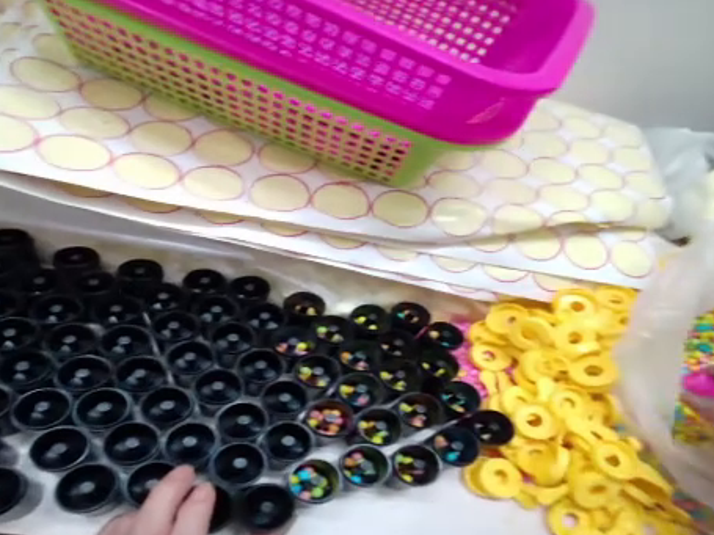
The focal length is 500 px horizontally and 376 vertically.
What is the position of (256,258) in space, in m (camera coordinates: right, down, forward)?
(-0.072, -0.008, 0.355)

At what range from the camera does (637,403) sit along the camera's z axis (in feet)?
1.096

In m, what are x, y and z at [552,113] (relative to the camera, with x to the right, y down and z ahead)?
(0.180, -0.187, 0.488)

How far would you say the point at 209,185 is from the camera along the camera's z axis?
1.101 feet

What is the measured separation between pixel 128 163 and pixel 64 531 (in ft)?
0.952

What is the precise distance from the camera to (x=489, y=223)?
0.370 m

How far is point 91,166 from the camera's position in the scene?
31.1 centimetres

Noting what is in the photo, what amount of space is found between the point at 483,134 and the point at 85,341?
293mm

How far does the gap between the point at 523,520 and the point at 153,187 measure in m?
0.373

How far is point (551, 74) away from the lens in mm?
277

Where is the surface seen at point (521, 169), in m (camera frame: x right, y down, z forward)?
(0.135, -0.106, 0.430)

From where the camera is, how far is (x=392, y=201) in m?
0.365

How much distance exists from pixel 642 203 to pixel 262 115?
314 millimetres

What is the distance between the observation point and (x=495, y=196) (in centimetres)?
38.8

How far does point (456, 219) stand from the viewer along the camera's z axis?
36.9 cm

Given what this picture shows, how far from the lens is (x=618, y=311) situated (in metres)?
0.388

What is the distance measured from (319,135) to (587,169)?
24.8 cm
